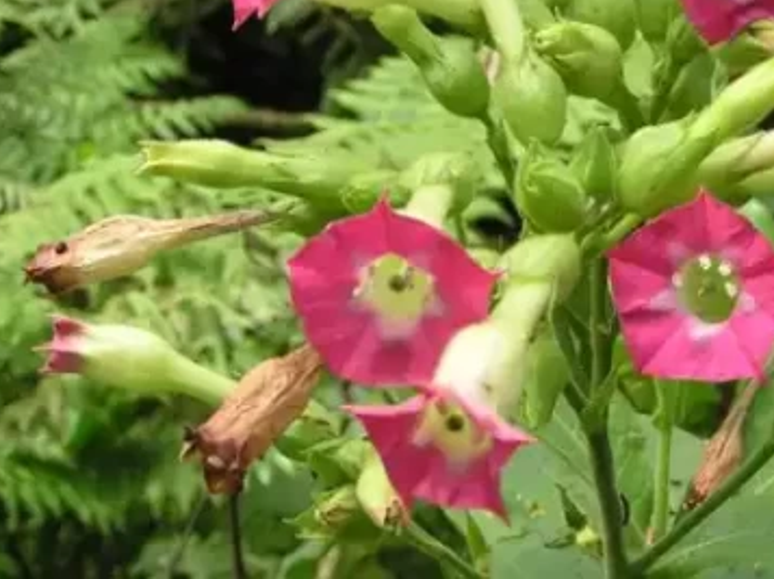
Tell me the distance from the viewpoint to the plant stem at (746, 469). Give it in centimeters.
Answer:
Approximately 48.0 centimeters.
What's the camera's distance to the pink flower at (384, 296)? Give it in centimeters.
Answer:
Approximately 39.5 centimeters.
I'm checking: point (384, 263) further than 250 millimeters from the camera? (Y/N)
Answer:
Y.
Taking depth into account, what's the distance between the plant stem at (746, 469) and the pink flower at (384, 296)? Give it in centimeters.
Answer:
Approximately 11.0 centimeters.
